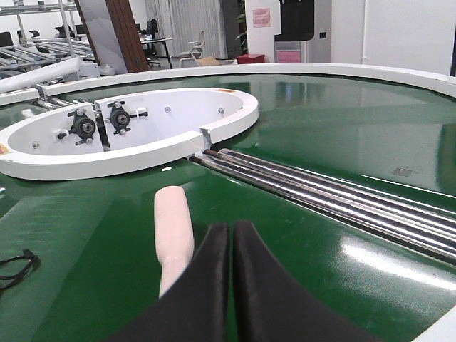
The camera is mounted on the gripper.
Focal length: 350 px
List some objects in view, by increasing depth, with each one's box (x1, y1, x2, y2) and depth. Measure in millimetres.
1. pink cylindrical object: [155, 186, 195, 296]; 326 mm
2. metal rod: [199, 157, 456, 264]; 386 mm
3. black cable: [0, 249, 39, 291]; 414 mm
4. black round knob: [110, 109, 130, 130]; 1112 mm
5. white curved plastic frame: [0, 88, 258, 180]; 1169 mm

